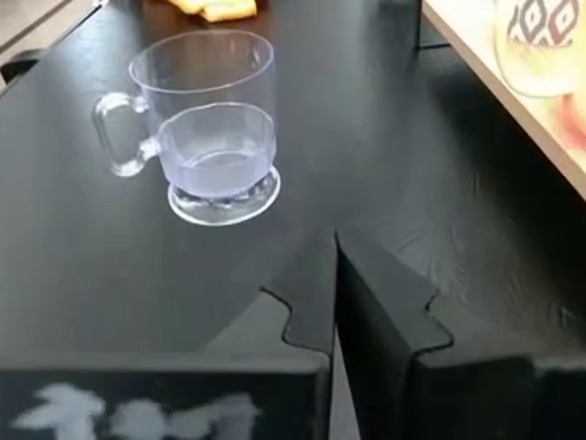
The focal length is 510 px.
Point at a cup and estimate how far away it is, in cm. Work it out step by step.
Location: (201, 73)
Edge pixels: (180, 35), (190, 220)
Span in the image = sqrt((190 - 180)^2 + (220 - 35)^2) = 185 px
True span ≈ 10.1 cm
Distance = focal length * true span / span in the image = 510 * 10.1 / 185 = 27.8 cm
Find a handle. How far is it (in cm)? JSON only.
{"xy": [553, 84], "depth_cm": 23.9}
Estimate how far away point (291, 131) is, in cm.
34.4
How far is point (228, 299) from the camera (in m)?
0.233
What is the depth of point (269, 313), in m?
0.067
